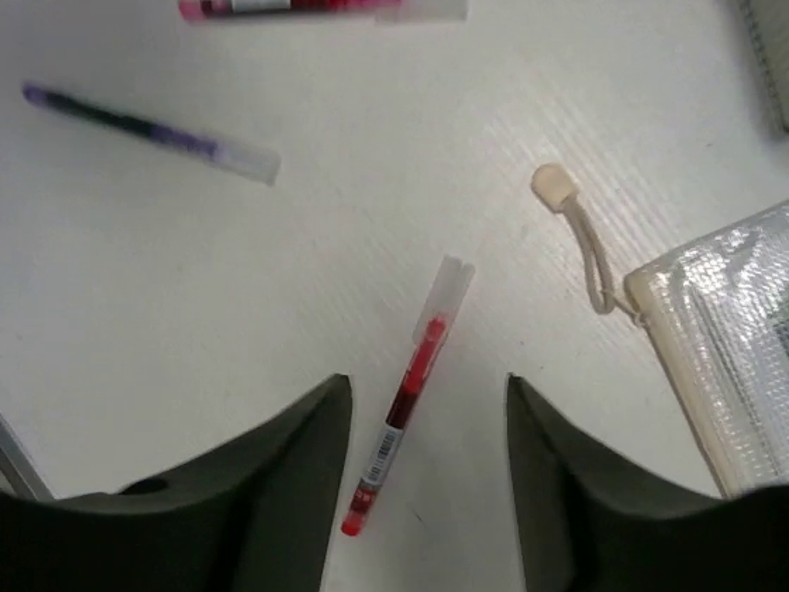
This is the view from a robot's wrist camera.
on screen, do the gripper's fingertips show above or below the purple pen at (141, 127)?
below
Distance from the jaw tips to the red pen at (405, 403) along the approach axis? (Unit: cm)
5.3
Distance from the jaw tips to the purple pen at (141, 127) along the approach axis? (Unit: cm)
16.8
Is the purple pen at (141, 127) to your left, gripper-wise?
yep
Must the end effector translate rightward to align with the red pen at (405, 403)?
nope
